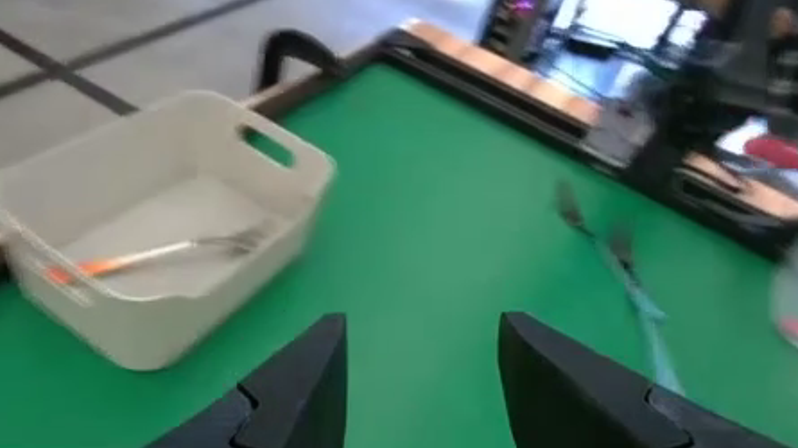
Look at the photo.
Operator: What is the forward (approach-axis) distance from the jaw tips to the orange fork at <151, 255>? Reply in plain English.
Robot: The approach depth from the fingertips to the orange fork at <151, 255> is about 29.2 cm.
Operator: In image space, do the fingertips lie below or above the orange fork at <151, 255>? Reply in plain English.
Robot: The fingertips appear below the orange fork at <151, 255> in the picture.
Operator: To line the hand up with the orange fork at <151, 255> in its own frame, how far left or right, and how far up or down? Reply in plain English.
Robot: The alignment correction needed for the orange fork at <151, 255> in the end effector's frame is 17.0 cm to the left and 9.9 cm down.
